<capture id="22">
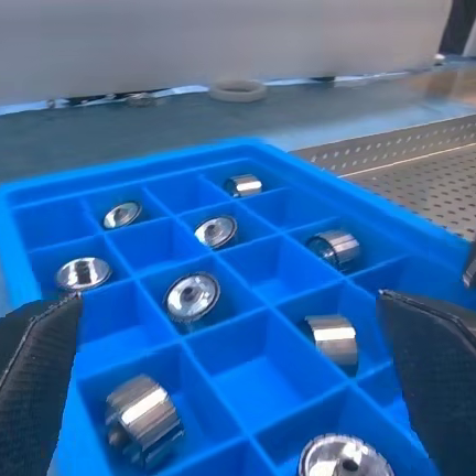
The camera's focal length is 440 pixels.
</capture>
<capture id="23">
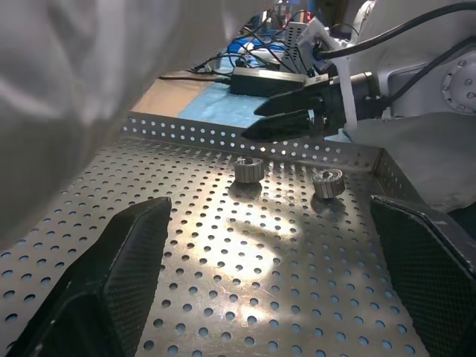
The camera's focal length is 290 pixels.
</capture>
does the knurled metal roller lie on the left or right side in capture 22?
Left.
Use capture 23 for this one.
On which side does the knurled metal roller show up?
Right.
